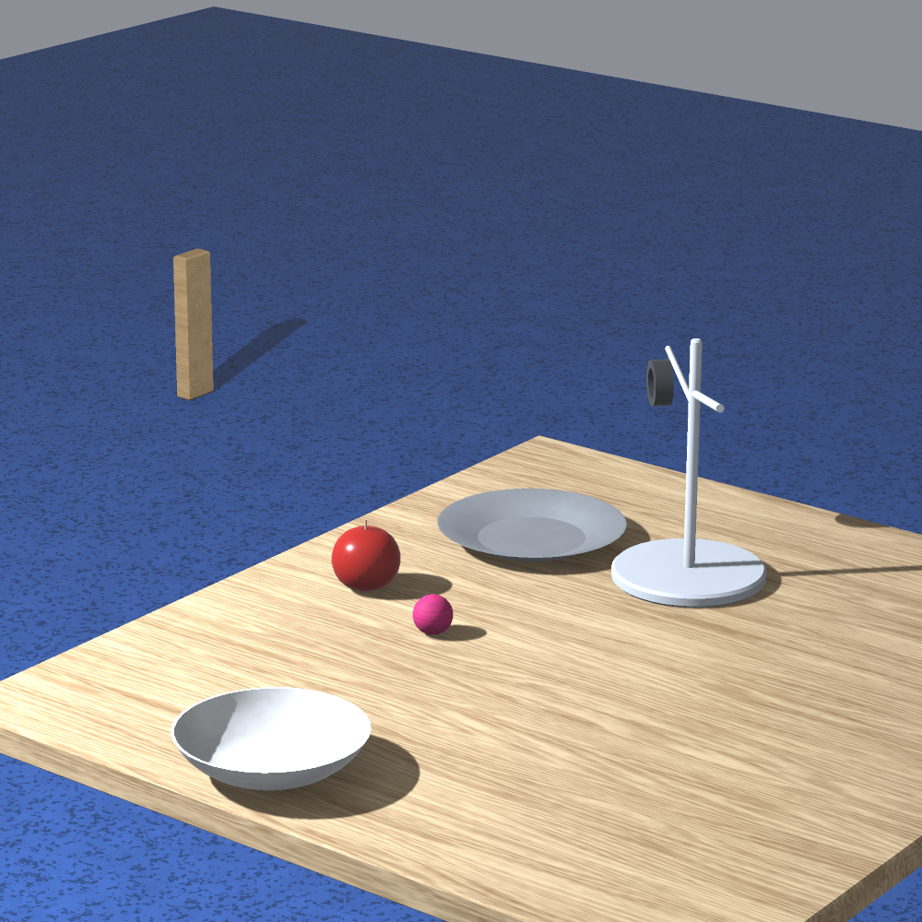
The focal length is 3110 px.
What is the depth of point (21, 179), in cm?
744.6
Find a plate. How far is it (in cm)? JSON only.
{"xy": [531, 524], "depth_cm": 331.2}
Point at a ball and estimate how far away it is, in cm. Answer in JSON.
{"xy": [432, 614], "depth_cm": 302.1}
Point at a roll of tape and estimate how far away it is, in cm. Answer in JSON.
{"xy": [659, 383], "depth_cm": 321.5}
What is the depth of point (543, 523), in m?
3.315
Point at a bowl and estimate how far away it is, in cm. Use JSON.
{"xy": [270, 737], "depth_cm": 281.0}
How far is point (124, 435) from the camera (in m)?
5.763
